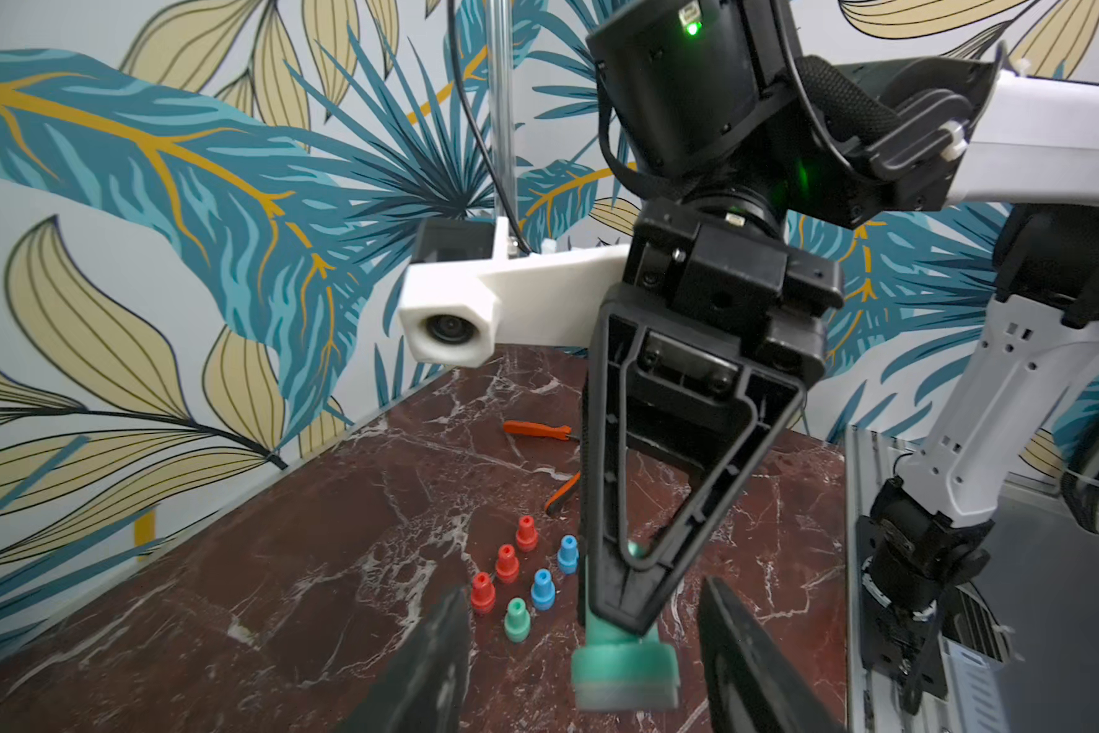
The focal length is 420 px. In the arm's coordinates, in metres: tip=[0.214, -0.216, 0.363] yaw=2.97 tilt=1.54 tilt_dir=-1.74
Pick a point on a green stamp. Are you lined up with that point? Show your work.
Green stamp: at (624, 665)
Spot straight below the gripper: (583, 614)
Offset right in the image ≈ 0.009 m
Offset up in the image ≈ -0.008 m
Image right, in the arm's axes = (cos(yaw), sin(yaw)) = (cos(2.97), sin(2.97)) = (-0.985, 0.171)
Image up, in the arm's axes = (-sin(yaw), cos(yaw)) = (-0.171, -0.985)
Move = offset right · image right + offset up · image up = 0.009 · (-0.985, 0.171) + (-0.008) · (-0.171, -0.985) = (-0.007, 0.009) m
Goal = tip + move = (0.214, -0.216) + (-0.007, 0.009) = (0.207, -0.207) m
Distance to move = √((-0.007)² + 0.009²) = 0.011 m
Lined up (within 0.02 m)? 0.011 < 0.02, so yes
